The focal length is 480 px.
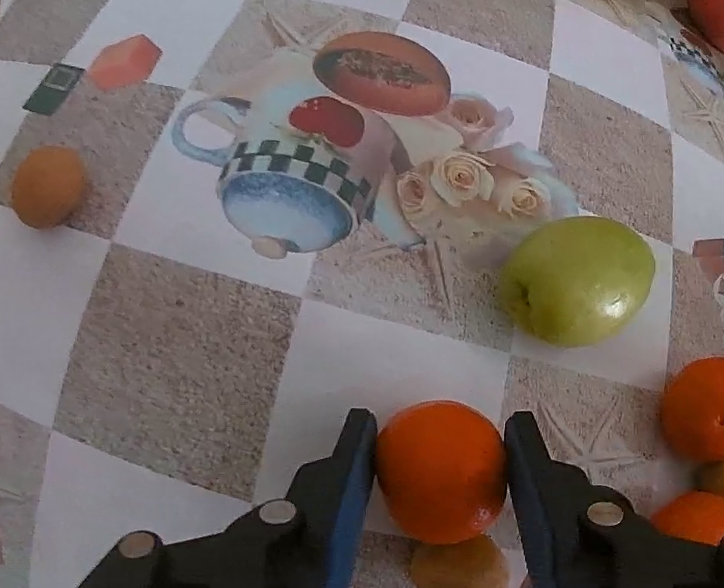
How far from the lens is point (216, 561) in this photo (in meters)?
0.067

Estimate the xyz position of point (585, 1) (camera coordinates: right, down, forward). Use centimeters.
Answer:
(11.4, -16.0, 20.1)

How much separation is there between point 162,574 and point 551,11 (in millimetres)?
258

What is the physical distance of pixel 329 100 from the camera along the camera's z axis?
0.533 feet

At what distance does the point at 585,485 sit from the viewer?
3.24 inches

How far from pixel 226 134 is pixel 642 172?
0.166 meters

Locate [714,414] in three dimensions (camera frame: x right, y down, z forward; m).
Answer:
(0.112, 0.040, 0.120)

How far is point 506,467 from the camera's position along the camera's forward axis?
10.7cm

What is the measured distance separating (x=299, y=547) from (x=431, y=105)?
0.497 feet

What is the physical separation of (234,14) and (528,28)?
0.130 m

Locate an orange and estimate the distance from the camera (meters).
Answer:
(443,471), 0.101 meters

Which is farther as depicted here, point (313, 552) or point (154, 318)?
point (154, 318)

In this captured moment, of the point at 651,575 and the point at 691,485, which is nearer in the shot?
the point at 651,575

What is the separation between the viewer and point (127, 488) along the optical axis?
4.69 inches

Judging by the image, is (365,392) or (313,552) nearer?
(313,552)

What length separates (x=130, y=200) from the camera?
144mm

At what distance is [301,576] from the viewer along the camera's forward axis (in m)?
0.069

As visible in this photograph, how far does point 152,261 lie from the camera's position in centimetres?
13.9
